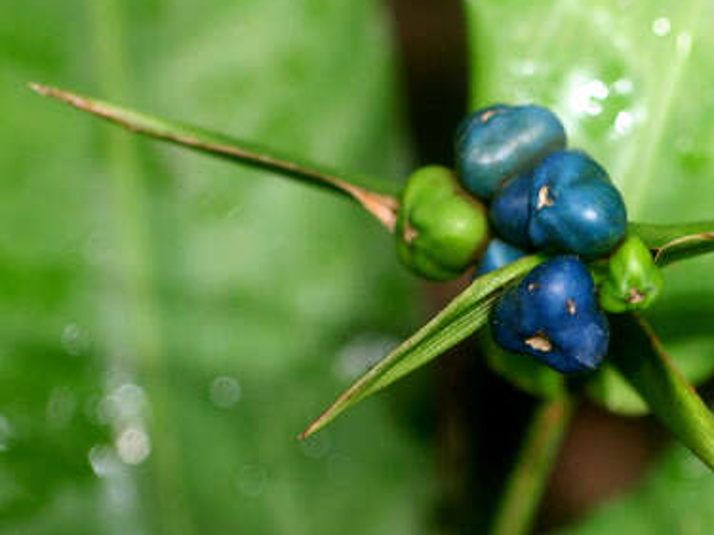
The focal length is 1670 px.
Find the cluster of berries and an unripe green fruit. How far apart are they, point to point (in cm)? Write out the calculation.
Cluster of berries: pixel (526, 225), depth ≈ 12.5 cm
Unripe green fruit: pixel (438, 225), depth ≈ 12.7 cm
Difference across the image ≈ 0.7 cm
Depth difference = 12.7 − 12.5 = 0.2 cm
Straight-line distance = √(difference across the image² + depth difference²) = √(0.7² + 0.2²) = 0.7 cm
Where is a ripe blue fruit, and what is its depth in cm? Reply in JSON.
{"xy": [562, 206], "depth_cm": 11.9}
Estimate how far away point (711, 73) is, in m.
0.15
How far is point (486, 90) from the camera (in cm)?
15.2
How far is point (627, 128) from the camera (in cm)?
15.3
